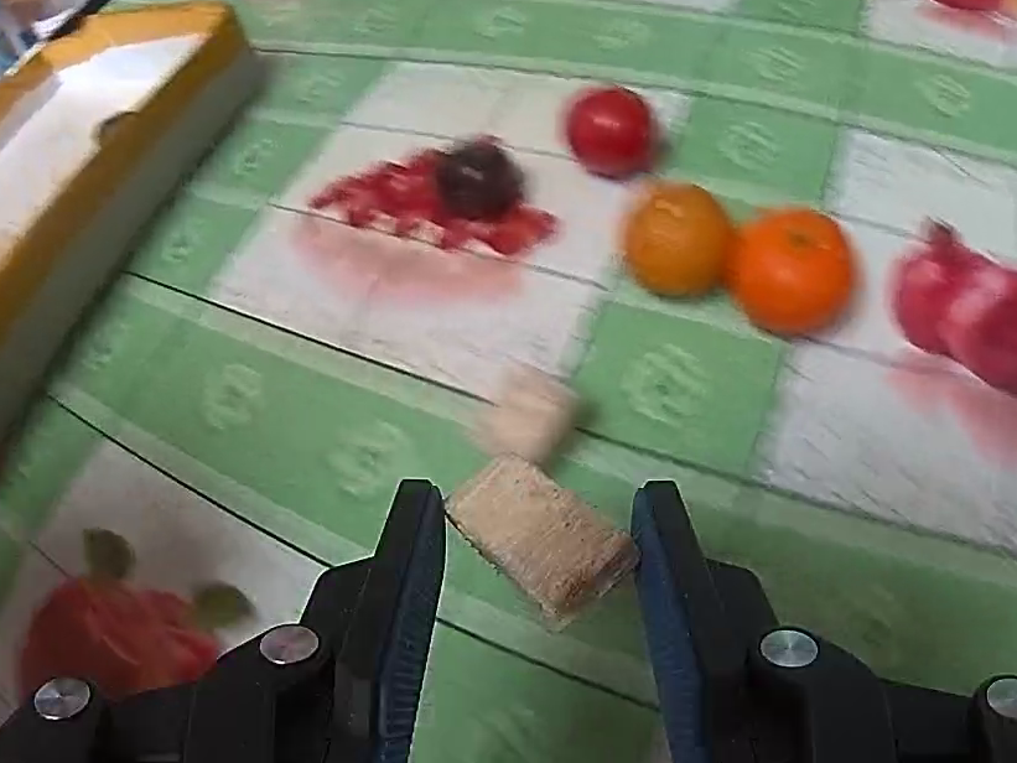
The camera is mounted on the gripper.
If two balls were rolled at equal speed straight from the camera, one to the red tomato seen at (612,135) and one to the tan sandwich-like wafer block seen at (536,531), which object would be hit later, the red tomato seen at (612,135) or the tan sandwich-like wafer block seen at (536,531)? -> the red tomato
Sweeping your eyes across the image from right to left, which do you reach first, the small orange seen at (674,231) or the dark fruit seen at (482,186)? -> the small orange
If a visual-servo error is the small orange seen at (674,231)'s pixel position minus the dark fruit seen at (482,186)'s, does the x part of that error point left or right? -> right
